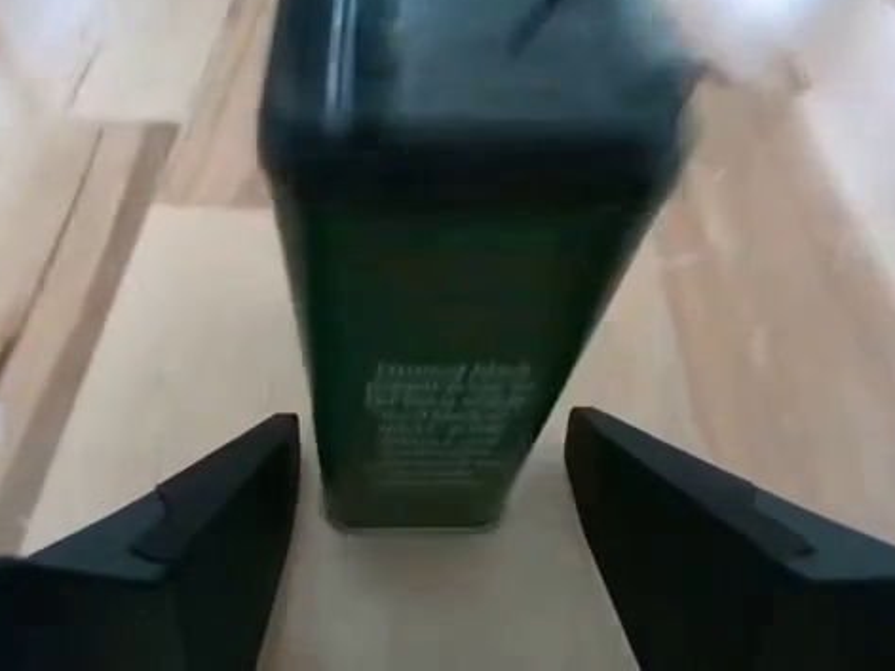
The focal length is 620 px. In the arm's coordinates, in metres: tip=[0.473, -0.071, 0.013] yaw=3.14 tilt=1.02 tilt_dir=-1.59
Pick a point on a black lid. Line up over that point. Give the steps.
Black lid: pixel (460, 94)
Where the gripper would land: (439, 442)
Offset right in the picture ≈ -0.006 m (measured parallel to the ground, though from here the point appears right of the landing spot)
Offset up in the picture ≈ -0.010 m (measured parallel to the ground, though from here the point appears above the landing spot)
Picture right, in the arm's axes = (cos(yaw), sin(yaw)) = (cos(3.14), sin(3.14)) = (-1.000, 0.002)
Picture up, in the arm's axes = (-sin(yaw), cos(yaw)) = (-0.002, -1.000)
Move = offset right · picture right + offset up · picture up = -0.006 · (-1.000, 0.002) + (-0.010) · (-0.002, -1.000) = (0.006, 0.010) m
Target = tip + move = (0.473, -0.071) + (0.006, 0.010) = (0.479, -0.061) m
Length of the move = √(0.006² + 0.010²) = 0.012 m
Lined up already (within 0.02 m)? 0.012 < 0.02, so yes
